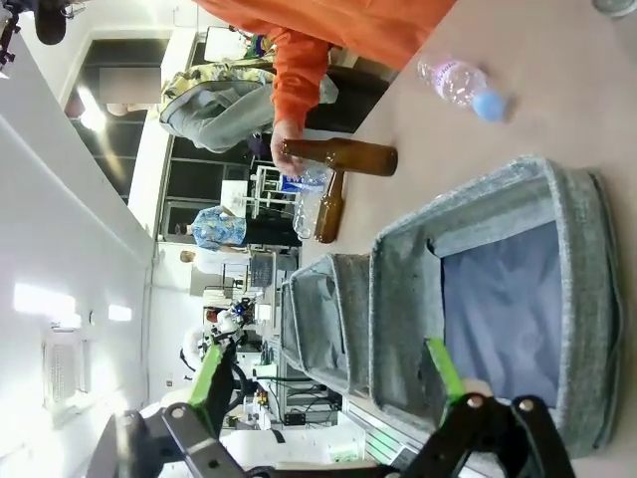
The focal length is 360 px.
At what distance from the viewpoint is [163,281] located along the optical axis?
5180 mm

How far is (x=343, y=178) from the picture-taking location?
827 mm

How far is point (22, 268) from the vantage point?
6.293 ft

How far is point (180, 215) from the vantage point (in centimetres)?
523.5

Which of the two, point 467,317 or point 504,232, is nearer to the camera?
point 504,232

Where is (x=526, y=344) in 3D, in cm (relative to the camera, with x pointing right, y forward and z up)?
(19.0, 28.2, -9.0)

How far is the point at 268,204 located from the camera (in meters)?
5.162

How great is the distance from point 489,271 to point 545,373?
126 mm

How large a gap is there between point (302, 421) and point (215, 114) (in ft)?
6.752

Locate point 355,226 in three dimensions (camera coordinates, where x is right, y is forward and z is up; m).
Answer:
(0.080, 0.766, 0.042)

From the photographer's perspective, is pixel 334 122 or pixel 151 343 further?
pixel 151 343

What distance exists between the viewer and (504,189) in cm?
25.6

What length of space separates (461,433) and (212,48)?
14.123 feet

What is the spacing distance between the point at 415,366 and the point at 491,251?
18.3cm

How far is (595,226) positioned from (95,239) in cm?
399.9

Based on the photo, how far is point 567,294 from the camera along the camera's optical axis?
175mm

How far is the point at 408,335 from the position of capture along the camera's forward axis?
44.5cm

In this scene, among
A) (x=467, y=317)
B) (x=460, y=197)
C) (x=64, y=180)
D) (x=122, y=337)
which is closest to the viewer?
(x=460, y=197)

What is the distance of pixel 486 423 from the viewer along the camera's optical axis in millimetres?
90

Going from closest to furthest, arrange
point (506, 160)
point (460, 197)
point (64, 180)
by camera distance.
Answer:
1. point (460, 197)
2. point (506, 160)
3. point (64, 180)

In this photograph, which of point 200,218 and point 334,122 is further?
point 200,218

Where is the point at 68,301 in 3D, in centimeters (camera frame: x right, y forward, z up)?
(-224.2, 264.1, -49.5)

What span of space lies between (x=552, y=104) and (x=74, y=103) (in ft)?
15.425
